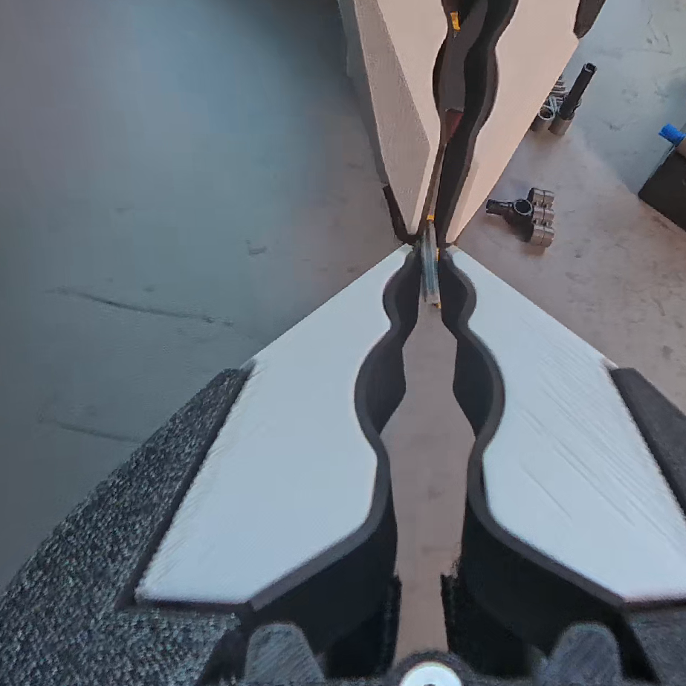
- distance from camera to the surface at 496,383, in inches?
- Maybe 3.6 in.
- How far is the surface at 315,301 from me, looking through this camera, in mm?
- Its depth is about 192 mm.
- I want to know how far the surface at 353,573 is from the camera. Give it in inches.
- I'd say 2.8 in.
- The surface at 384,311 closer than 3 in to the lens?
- no
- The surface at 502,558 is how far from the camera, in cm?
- 6.9 cm or so.
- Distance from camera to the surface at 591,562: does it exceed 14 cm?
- no
